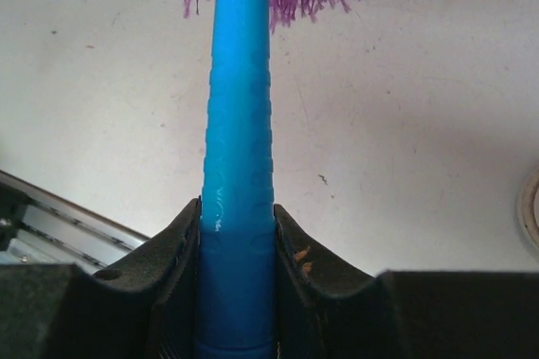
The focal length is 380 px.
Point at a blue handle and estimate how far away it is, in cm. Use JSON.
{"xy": [236, 274], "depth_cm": 9.9}
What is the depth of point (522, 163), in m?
0.30
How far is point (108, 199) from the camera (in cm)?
40.6
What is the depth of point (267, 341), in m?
0.10
